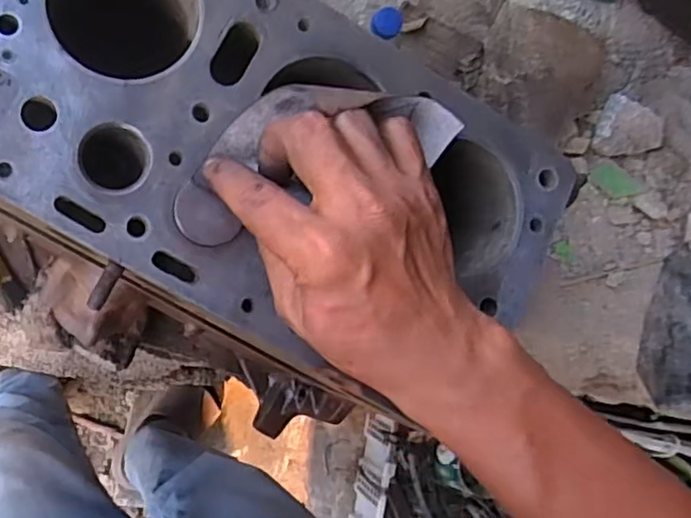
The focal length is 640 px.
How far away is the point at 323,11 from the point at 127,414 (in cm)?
110.9

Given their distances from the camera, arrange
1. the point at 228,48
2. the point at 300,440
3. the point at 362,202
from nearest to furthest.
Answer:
the point at 362,202, the point at 228,48, the point at 300,440

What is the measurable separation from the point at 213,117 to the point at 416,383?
0.549ft

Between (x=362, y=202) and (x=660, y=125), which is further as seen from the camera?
(x=660, y=125)

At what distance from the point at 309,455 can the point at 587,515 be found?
3.749 feet

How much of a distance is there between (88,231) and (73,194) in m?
0.02

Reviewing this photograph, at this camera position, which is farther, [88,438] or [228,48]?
[88,438]

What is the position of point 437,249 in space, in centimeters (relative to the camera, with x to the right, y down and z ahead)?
(4.0, -0.4, 30.7)

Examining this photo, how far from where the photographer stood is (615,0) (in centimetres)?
97.2

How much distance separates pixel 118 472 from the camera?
1.23m

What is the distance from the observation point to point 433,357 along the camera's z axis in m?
0.30

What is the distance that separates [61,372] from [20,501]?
0.30 meters

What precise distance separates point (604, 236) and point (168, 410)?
2.640 feet

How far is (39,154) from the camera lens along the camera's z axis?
29.5 cm

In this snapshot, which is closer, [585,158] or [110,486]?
[585,158]

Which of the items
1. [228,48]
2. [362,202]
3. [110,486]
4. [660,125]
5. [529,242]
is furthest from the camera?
[110,486]

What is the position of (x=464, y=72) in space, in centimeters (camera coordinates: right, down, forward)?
(15.7, -25.6, 92.2)

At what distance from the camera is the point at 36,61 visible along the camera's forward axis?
29.6 centimetres

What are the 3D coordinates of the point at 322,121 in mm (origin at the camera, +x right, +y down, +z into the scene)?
(-11, -60, 280)

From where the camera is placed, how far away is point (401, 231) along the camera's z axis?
28.5cm

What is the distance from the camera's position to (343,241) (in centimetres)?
26.9

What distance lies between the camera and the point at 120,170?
1.099 feet

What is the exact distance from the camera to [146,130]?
0.32 metres
